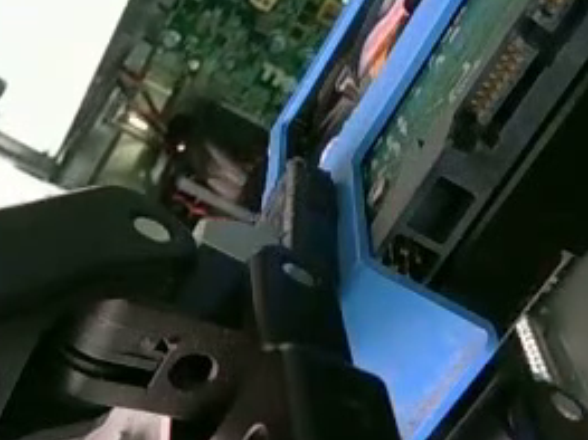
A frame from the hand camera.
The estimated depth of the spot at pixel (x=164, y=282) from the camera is 11 cm.
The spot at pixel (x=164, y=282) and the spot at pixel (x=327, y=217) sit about 4 cm from each other.
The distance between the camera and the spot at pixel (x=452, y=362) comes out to 13 cm.
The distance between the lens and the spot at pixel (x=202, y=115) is 37 cm.
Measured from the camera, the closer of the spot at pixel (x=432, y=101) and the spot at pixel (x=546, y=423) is the spot at pixel (x=546, y=423).
